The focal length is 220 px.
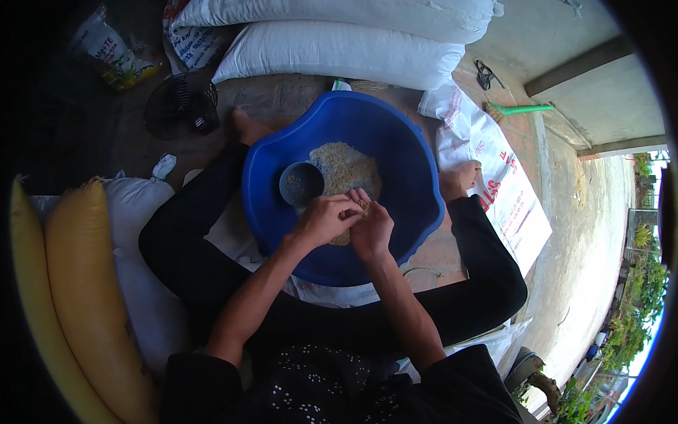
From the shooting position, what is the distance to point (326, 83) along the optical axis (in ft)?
2.22

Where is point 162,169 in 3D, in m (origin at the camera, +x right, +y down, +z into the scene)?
(-0.544, -0.133, 0.495)

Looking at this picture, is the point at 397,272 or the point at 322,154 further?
the point at 322,154

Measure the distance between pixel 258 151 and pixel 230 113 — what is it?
286 mm

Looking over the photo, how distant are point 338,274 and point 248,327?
23.6 cm

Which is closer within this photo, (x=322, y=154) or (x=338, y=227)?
(x=338, y=227)

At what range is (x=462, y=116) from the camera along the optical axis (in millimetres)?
591

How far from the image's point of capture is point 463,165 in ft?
2.11

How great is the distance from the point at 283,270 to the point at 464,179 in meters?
0.58

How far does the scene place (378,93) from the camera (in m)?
0.66

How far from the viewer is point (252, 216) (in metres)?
0.45

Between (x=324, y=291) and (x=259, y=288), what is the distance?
34.8 cm

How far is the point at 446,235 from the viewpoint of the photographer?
0.70m

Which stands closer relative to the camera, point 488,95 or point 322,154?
point 322,154

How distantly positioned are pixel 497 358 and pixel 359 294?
3.069ft

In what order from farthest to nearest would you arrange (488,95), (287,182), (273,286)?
(488,95), (287,182), (273,286)

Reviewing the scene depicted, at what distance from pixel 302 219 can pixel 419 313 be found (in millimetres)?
289

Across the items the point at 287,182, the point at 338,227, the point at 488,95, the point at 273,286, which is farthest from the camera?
the point at 488,95

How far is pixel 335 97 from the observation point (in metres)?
0.46

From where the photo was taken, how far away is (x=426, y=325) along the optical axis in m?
0.35

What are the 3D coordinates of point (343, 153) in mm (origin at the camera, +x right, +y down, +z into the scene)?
(13, -178, 643)

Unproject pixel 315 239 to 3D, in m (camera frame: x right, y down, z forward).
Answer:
(-0.043, 0.050, 0.401)

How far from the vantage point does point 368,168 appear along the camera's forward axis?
25.59 inches
